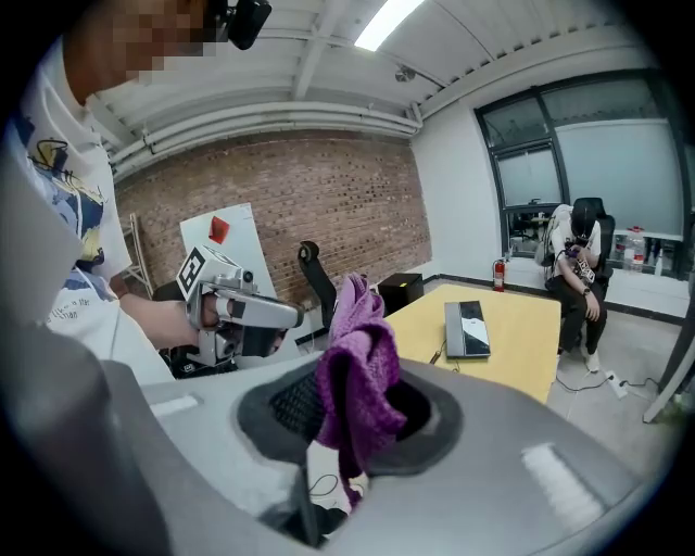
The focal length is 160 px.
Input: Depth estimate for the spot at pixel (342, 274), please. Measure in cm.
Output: 206.5 centimetres
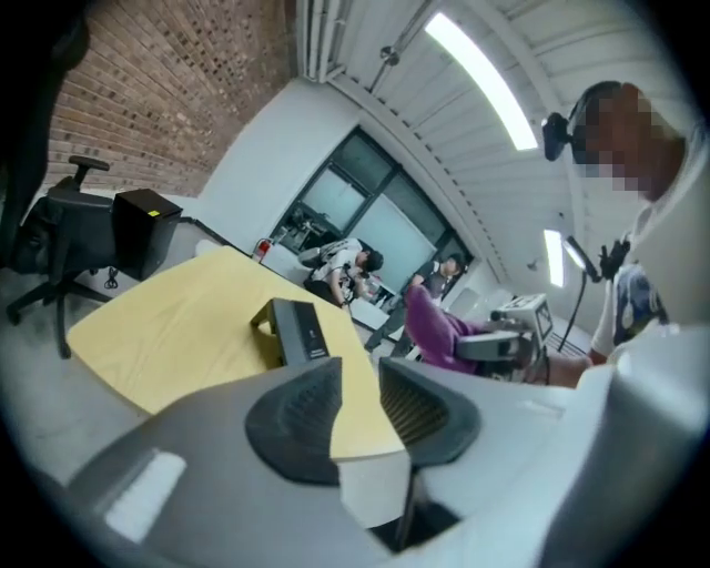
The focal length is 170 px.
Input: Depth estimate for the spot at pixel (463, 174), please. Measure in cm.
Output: 198.8 centimetres
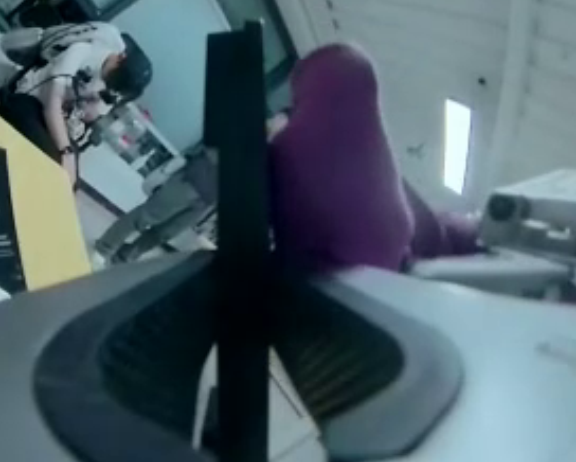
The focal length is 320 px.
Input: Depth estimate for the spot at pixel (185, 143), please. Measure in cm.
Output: 309.0 centimetres
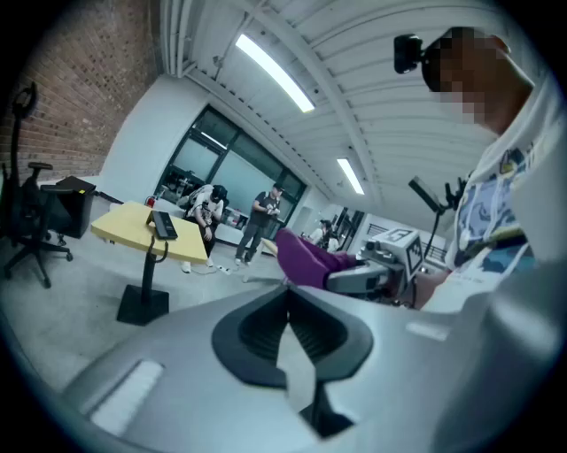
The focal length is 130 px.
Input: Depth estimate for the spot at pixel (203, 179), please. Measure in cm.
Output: 256.2 centimetres
